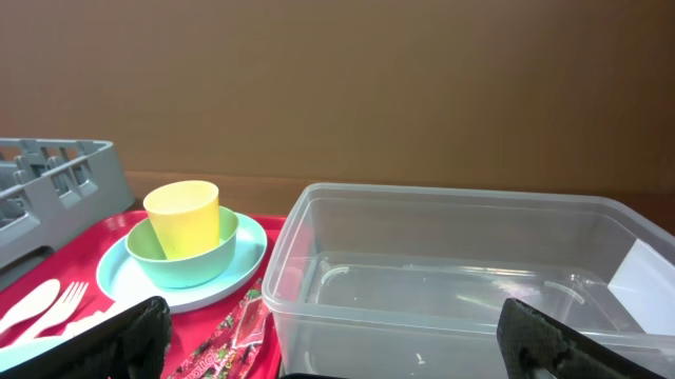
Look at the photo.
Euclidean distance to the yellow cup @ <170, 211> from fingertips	12 in
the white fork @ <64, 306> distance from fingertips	14 in
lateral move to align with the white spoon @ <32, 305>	left: 12 in
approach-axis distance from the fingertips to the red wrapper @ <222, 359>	5 in
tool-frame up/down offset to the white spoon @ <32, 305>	down: 7 in
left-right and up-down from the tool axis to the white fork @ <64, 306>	left: 10 in / down: 7 in
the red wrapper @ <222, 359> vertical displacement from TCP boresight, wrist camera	down: 7 in
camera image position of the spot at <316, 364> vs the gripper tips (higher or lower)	lower
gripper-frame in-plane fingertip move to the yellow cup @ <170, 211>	left: 7 in / down: 4 in
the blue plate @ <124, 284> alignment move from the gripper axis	left: 9 in / down: 7 in
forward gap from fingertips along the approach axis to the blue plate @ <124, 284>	8 in
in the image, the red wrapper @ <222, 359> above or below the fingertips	below
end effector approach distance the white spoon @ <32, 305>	7 in
